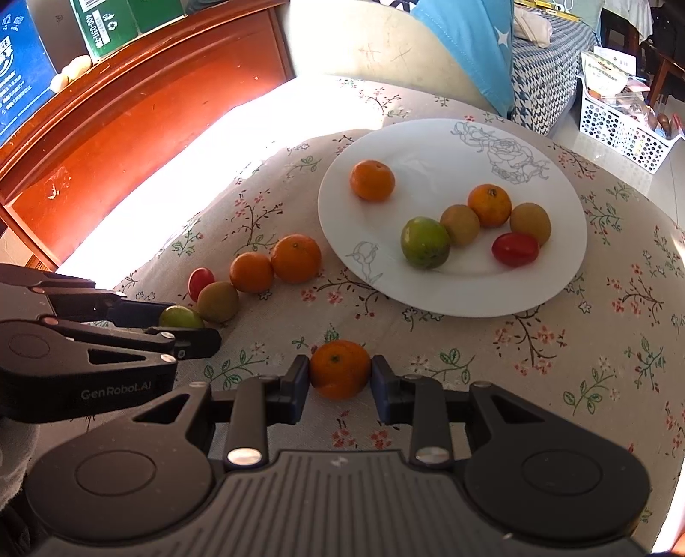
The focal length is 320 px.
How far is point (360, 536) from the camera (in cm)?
3.7
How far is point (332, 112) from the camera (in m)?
0.326
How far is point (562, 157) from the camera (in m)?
0.230
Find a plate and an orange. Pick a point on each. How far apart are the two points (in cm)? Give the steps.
Plate: pixel (535, 291), depth ≈ 16.1 cm
Orange: pixel (341, 369), depth ≈ 13.1 cm
Gap across the image ≈ 11.9 cm
Depth gap = 16.1 − 13.1 = 3.0 cm
Straight-line distance = √(gap across the image² + depth gap²) = √(11.9² + 3.0²) = 12.3 cm
